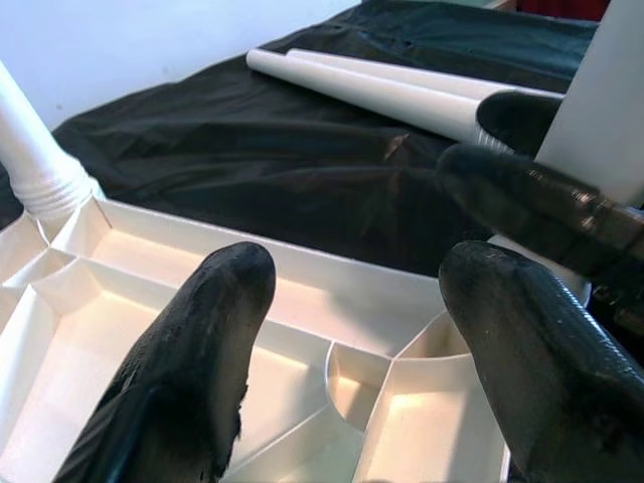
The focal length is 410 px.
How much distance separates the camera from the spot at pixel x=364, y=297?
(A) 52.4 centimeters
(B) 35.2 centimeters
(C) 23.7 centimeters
C
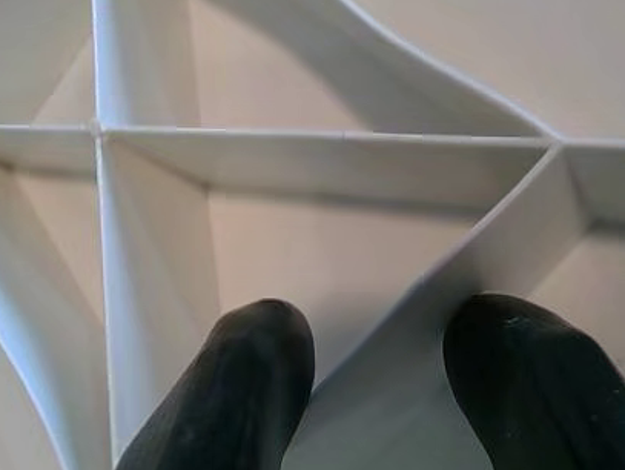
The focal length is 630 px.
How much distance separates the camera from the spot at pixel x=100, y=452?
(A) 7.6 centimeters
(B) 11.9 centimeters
B
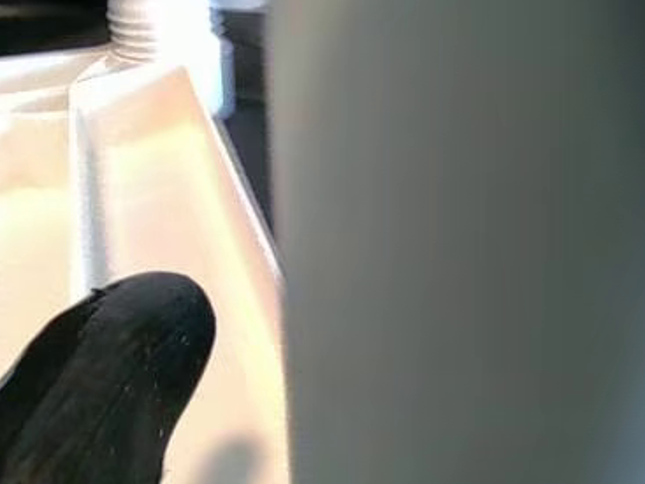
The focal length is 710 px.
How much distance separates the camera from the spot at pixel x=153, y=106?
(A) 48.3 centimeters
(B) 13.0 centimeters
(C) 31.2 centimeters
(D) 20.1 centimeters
C
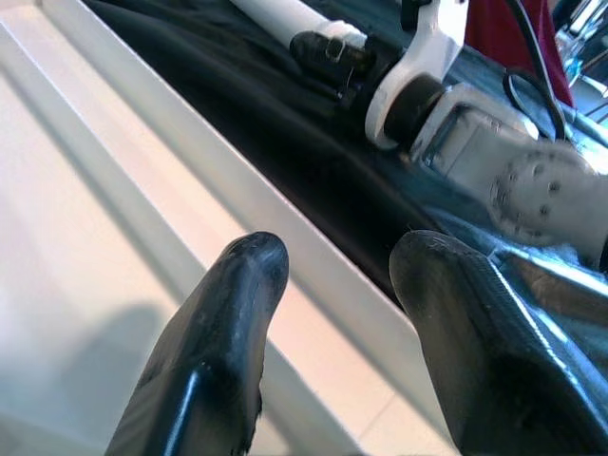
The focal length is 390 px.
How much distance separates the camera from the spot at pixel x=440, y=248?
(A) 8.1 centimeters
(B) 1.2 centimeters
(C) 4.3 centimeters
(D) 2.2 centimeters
A
